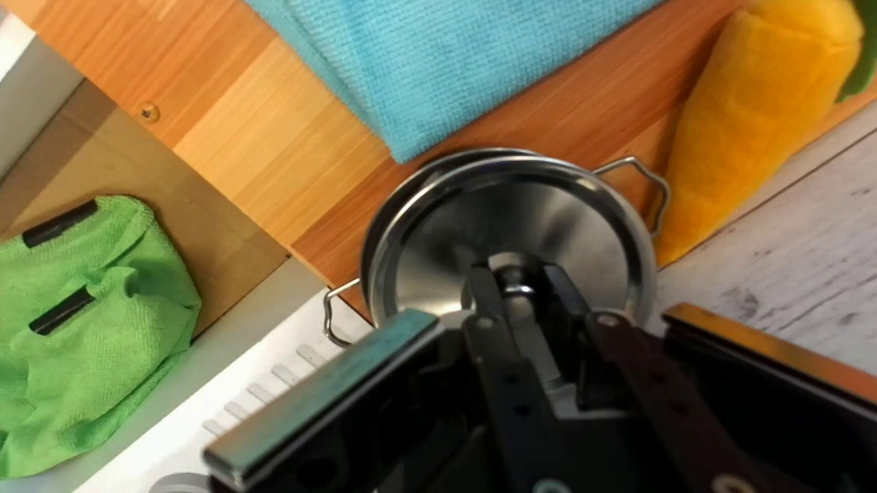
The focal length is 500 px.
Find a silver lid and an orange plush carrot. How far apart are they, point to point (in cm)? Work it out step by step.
Silver lid: pixel (445, 226), depth ≈ 18.4 cm
Orange plush carrot: pixel (760, 103), depth ≈ 17.2 cm
Offset across the image ≈ 11.5 cm
Depth offset = 18.4 - 17.2 = 1.2 cm
Distance = √(offset across the image² + depth offset²) = √(11.5² + 1.2²) = 11.6 cm
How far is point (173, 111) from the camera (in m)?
0.20
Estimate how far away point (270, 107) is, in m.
0.20
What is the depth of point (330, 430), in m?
0.09
